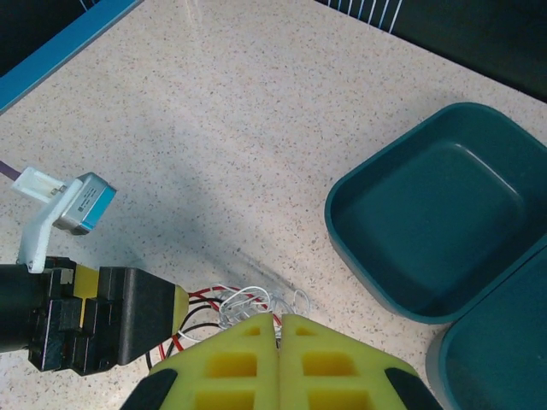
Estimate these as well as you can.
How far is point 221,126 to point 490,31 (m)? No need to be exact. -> 0.37 metres
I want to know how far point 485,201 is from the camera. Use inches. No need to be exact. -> 15 inches
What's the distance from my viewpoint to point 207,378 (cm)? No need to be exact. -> 6 centimetres
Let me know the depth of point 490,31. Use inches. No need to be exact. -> 17 inches
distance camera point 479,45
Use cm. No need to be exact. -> 45 centimetres
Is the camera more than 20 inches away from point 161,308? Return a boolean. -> False
